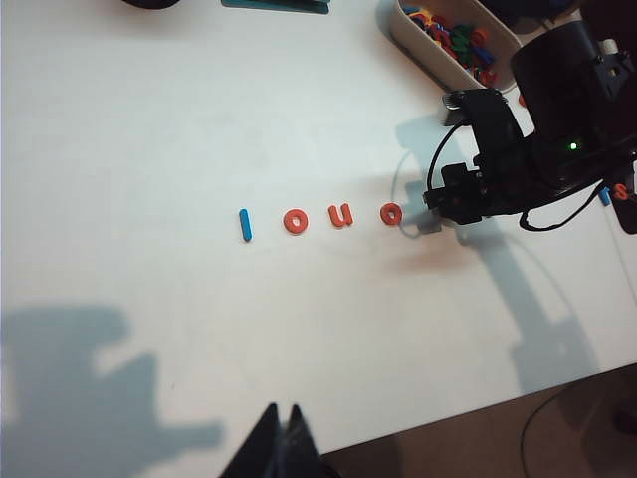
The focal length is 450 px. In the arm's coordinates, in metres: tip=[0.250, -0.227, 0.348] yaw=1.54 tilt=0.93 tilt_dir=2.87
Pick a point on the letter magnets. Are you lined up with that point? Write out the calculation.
Letter magnets: at (303, 222)
Going straight down, the gripper lands at: (193, 420)
Offset right in the image ≈ 0.082 m
Offset up in the image ≈ 0.190 m
Image right, in the arm's axes = (cos(yaw), sin(yaw)) = (cos(1.54), sin(1.54)) = (0.031, 1.000)
Image up, in the arm's axes = (-sin(yaw), cos(yaw)) = (-1.000, 0.031)
Move = offset right · image right + offset up · image up = 0.082 · (0.031, 1.000) + 0.190 · (-1.000, 0.031) = (-0.187, 0.088) m
New position = tip + move = (0.250, -0.227) + (-0.187, 0.088) = (0.063, -0.139) m
Length of the move = √((-0.187)² + 0.088²) = 0.207 m
Lined up (within 0.02 m)? 0.207 ≥ 0.02, so no
